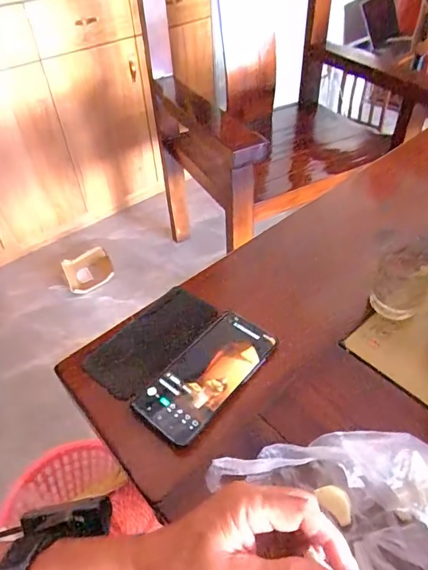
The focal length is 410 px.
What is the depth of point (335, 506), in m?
0.33
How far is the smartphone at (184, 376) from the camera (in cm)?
45.5
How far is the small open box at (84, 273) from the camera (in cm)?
158.0
